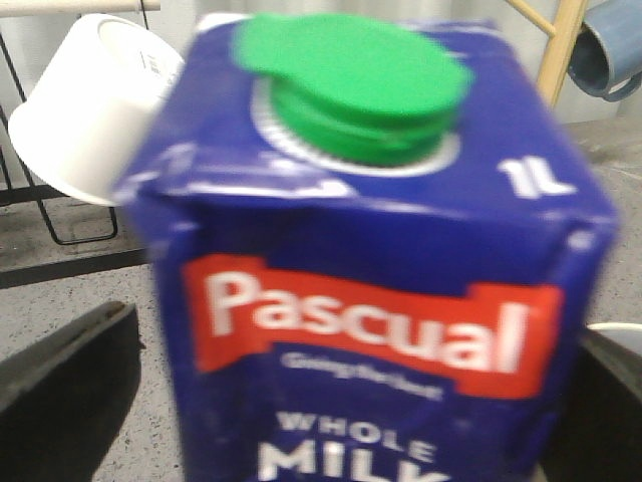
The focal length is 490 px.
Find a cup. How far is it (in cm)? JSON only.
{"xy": [76, 133], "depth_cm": 29.0}
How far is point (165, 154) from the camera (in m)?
0.069
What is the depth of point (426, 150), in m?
0.068
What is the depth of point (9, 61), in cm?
37.6
